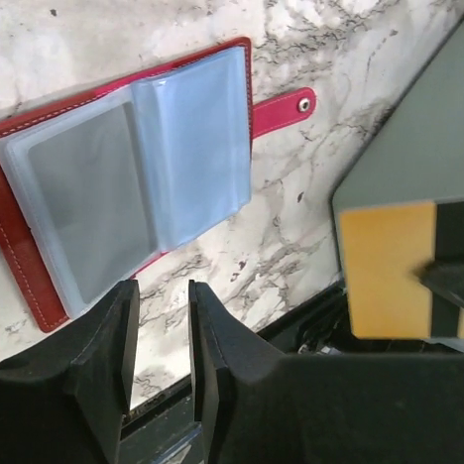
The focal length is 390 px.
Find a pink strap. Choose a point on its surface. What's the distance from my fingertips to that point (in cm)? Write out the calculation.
Where the fingertips would meet: at (163, 290), depth ≈ 14.9 cm
Pink strap: at (282, 111), depth ≈ 25.1 cm
Forward = object depth - fingertip depth = 25.1 - 14.9 = 10.2 cm
Right of the fingertips ≈ 7.2 cm
Down from the fingertips ≈ -10.2 cm
Distance = sqrt(forward^2 + right^2 + down^2) = sqrt(10.2^2 + 7.2^2 + (-10.2)^2) = 16.1 cm
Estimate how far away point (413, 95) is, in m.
0.36
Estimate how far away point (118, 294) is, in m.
0.12
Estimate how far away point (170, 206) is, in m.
0.21
